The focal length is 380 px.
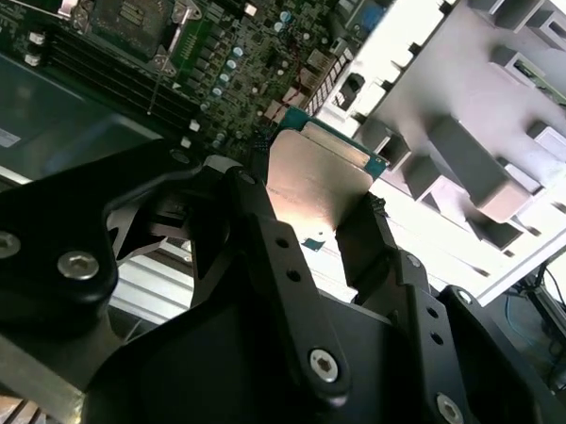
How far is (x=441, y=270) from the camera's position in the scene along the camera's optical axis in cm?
48.6

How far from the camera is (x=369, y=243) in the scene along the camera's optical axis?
133 millimetres

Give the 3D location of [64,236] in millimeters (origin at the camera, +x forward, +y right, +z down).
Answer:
(67, -39, 4)

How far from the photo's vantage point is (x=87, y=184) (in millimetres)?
81

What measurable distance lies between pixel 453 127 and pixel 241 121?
201mm

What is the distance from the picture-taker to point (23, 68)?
13.12 inches

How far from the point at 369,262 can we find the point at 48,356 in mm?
97

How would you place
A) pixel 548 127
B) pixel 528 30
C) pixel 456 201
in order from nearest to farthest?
pixel 528 30, pixel 548 127, pixel 456 201

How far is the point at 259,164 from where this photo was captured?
128 mm

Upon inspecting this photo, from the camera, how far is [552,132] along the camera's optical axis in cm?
35.7

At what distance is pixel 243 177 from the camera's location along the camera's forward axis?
10.9cm

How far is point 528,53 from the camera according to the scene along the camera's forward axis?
33.0cm

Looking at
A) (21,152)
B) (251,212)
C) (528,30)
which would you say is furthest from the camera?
(528,30)

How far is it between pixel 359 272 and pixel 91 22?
0.322 meters

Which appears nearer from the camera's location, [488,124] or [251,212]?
[251,212]

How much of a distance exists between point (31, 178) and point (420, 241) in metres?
0.403

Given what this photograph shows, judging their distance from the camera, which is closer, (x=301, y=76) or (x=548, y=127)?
(x=301, y=76)

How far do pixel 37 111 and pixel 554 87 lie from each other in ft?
1.506

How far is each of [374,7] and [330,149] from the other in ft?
0.391

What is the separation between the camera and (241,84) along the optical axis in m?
0.342

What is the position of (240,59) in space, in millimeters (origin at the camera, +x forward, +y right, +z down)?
(330, -38, -135)

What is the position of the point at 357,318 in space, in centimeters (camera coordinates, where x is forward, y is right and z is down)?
(8.6, 1.7, 2.5)
